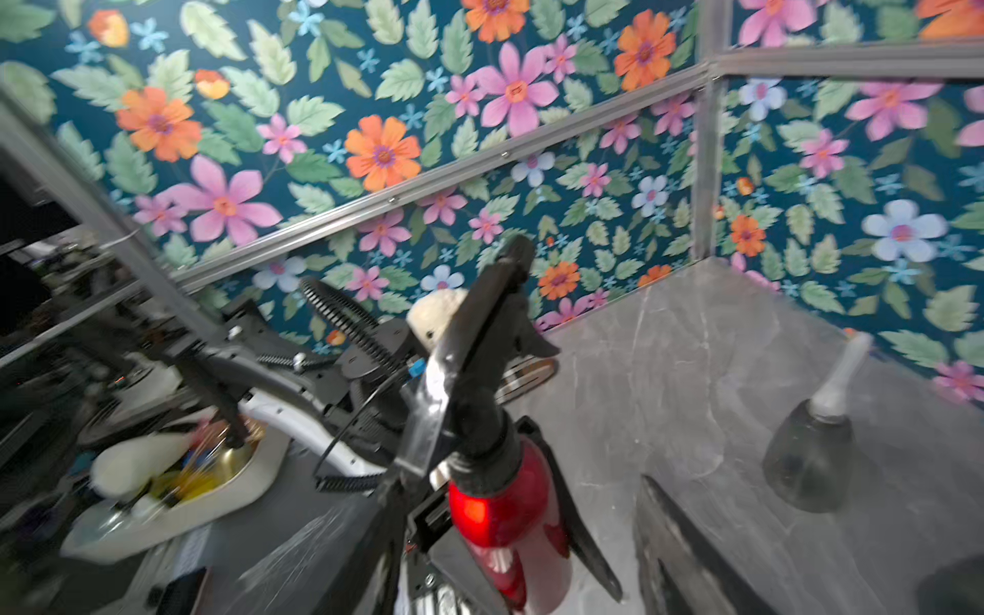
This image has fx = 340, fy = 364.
The separation between the fingertips and the whitish nozzle measures 431 mm.
